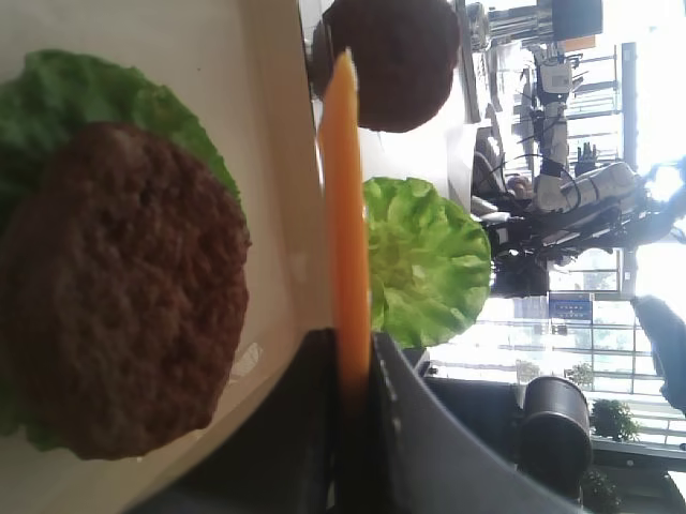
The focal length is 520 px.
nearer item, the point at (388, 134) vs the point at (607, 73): The point at (388, 134)
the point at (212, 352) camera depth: 6.5in
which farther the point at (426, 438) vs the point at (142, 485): The point at (142, 485)
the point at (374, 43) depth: 11.9in
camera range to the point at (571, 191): 52.9in
